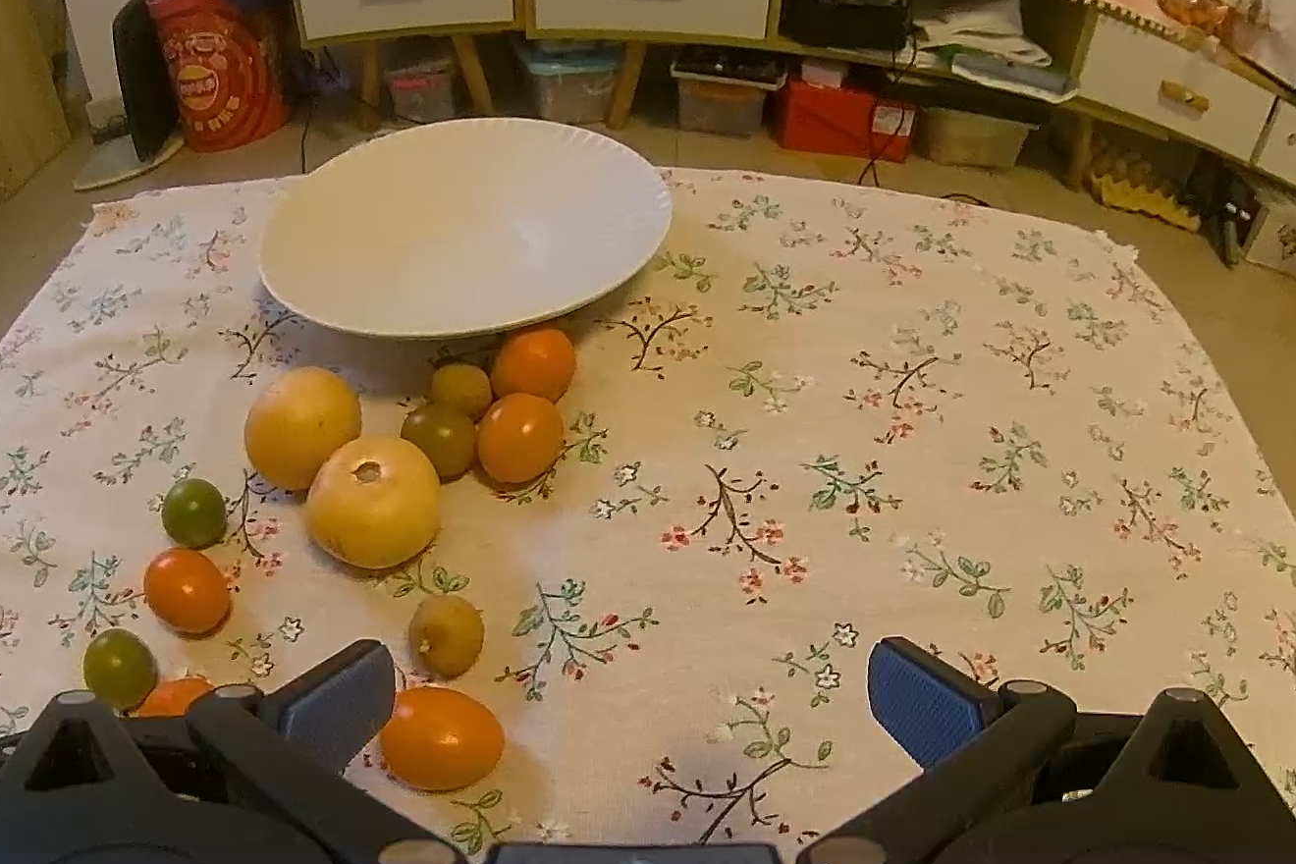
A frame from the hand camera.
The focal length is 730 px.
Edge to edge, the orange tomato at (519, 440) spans 0.034 meters.
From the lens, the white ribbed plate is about 0.392 meters away.
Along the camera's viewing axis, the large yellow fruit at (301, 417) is 0.258 meters out.
